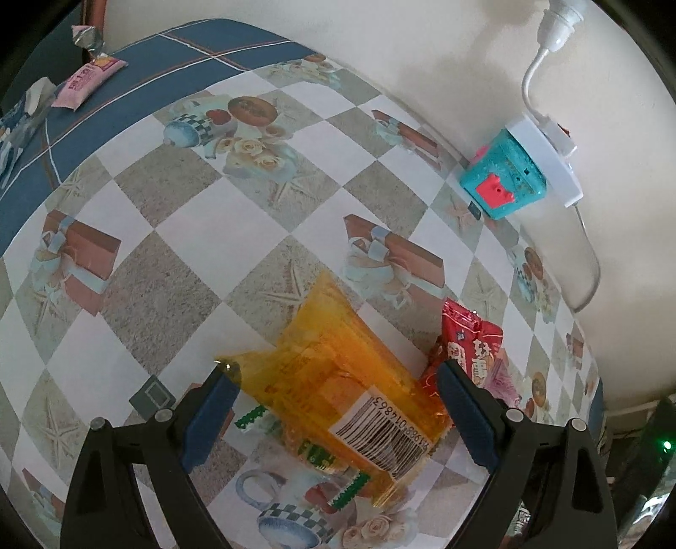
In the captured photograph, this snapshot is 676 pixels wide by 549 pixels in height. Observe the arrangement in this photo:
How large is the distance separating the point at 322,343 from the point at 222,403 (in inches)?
1.79

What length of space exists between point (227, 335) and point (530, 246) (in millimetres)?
388

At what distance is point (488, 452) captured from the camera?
0.060 meters

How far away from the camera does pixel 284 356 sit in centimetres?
8.8

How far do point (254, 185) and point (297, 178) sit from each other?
3.3cm

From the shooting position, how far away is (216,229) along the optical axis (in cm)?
14.4

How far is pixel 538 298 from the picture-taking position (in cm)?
26.7

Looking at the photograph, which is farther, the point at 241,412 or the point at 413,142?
the point at 413,142

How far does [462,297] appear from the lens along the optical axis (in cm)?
20.5

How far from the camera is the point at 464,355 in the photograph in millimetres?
138

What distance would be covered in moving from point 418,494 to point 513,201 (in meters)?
0.297

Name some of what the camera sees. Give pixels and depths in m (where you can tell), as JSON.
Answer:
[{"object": "white power strip", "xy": [545, 156]}, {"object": "orange see-through snack packet", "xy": [338, 380]}, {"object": "red packet", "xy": [473, 342], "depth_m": 0.145}, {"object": "checked tablecloth", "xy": [178, 237], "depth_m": 0.134}, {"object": "green-and-white wrapper", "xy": [338, 465]}, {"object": "teal box", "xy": [503, 178], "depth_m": 0.216}]

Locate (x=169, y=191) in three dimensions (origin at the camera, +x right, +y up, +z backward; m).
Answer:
(-0.111, 0.065, -0.138)

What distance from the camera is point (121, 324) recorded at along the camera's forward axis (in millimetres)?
107

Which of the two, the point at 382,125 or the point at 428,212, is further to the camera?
the point at 382,125

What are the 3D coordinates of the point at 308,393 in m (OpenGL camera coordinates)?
(-0.010, -0.036, -0.084)

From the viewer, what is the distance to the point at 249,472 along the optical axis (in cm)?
11.1

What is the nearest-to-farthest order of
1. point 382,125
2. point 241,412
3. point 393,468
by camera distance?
point 393,468, point 241,412, point 382,125
